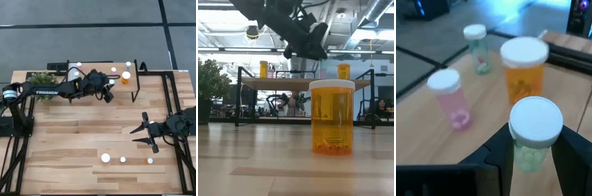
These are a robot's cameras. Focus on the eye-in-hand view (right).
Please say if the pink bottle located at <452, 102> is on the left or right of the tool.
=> left
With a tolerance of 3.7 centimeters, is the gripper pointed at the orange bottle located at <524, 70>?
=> yes
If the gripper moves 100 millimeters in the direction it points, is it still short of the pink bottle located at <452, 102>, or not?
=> no
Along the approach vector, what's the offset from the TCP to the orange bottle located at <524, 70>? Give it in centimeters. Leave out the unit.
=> 6.9
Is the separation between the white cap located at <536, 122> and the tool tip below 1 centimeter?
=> no
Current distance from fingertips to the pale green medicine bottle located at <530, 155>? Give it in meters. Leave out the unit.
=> 0.017
